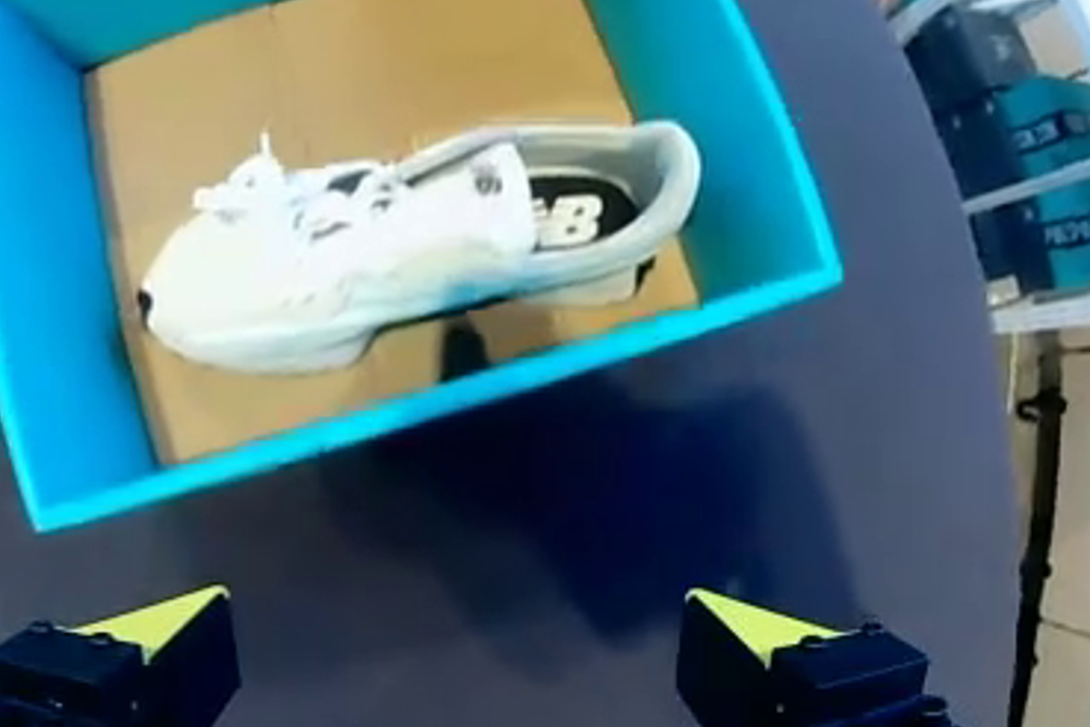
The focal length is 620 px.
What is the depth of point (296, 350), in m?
0.312
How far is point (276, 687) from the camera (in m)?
0.354
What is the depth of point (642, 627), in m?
0.375
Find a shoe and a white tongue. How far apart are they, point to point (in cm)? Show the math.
Shoe: pixel (290, 267), depth ≈ 27.2 cm
White tongue: pixel (474, 196), depth ≈ 26.2 cm
Difference across the image ≈ 8.7 cm
Depth difference = 27.2 - 26.2 = 1.0 cm
Straight-line distance = sqrt(difference across the image^2 + depth difference^2) = sqrt(8.7^2 + 1.0^2) = 8.8 cm
